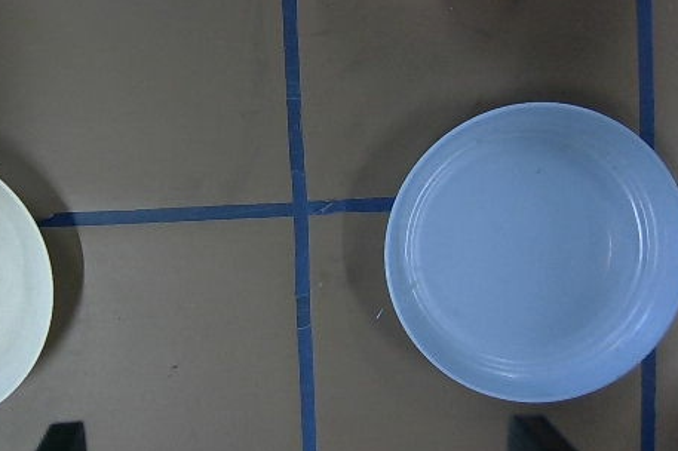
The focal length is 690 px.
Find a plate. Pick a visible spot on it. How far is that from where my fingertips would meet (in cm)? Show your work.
Where the fingertips would meet: pixel (292, 433), depth ~ 16.0 cm
Plate: pixel (537, 248), depth ~ 47.7 cm
Ahead = object depth - fingertip depth = 47.7 - 16.0 = 31.7 cm
Right of the fingertips ~ 19.3 cm
Down from the fingertips ~ -1.4 cm
Total distance = sqrt(ahead**2 + right**2 + down**2) = sqrt(31.7**2 + 19.3**2 + (-1.4)**2) = 37.1 cm
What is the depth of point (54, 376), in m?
0.501
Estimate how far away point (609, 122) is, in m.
0.448
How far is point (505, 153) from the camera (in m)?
0.471
